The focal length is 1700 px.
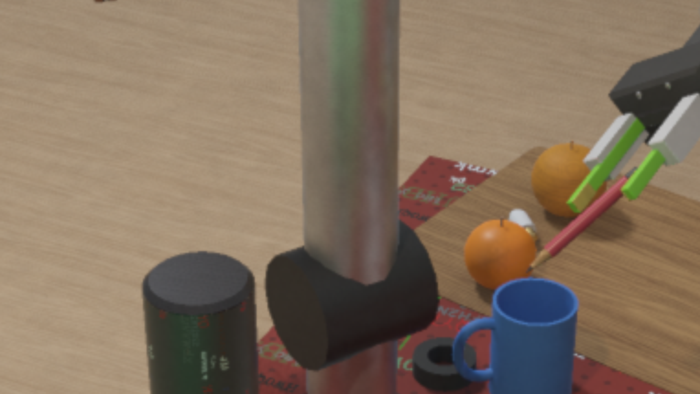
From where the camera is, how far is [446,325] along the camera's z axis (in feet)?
5.274

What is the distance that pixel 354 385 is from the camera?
135.5 cm

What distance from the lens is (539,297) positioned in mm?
1510

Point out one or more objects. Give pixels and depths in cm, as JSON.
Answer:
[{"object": "mug", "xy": [526, 350], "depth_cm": 145.5}]

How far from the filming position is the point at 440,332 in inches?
62.88

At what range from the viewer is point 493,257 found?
161.7 cm

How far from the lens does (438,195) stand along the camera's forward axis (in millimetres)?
1818

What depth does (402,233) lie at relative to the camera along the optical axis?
52.85 inches

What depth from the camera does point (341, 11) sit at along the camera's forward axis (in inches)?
46.96

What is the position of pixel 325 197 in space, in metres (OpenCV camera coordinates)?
(-0.018, 0.000, 1.274)
